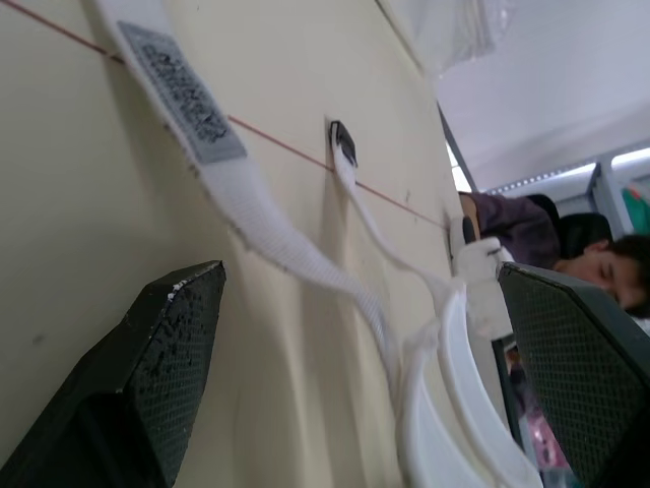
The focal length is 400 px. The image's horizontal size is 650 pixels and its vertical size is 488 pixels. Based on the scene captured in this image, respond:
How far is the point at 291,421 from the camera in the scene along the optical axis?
0.361 ft

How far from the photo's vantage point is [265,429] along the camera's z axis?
99mm

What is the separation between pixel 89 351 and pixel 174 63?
6.8 cm

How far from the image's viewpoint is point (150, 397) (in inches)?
2.43

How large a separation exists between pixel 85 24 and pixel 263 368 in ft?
0.29

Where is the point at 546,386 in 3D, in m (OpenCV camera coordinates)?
(0.044, 0.028, 0.079)

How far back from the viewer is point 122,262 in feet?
0.27

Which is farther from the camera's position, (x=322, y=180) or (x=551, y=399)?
(x=322, y=180)

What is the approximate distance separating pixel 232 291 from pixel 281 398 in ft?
0.11

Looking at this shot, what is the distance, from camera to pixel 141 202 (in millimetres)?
87

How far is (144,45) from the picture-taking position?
91mm

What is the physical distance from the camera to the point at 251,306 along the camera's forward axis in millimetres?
105

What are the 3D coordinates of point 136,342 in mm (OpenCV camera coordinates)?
(-29, 15, 61)

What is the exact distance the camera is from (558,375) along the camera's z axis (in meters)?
0.07

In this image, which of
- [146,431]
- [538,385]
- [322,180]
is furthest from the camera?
[322,180]

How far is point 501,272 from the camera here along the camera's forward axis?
4.08 inches

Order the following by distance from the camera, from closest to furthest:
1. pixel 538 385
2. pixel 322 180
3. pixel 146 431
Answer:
pixel 146 431, pixel 538 385, pixel 322 180

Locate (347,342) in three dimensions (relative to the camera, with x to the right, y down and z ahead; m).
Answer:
(0.008, 0.036, 0.148)

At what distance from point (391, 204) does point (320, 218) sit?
0.315 feet

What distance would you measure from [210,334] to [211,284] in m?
0.01

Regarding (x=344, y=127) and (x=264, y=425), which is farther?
(x=344, y=127)

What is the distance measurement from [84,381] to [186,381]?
0.064 feet

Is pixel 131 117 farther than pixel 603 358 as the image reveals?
Yes
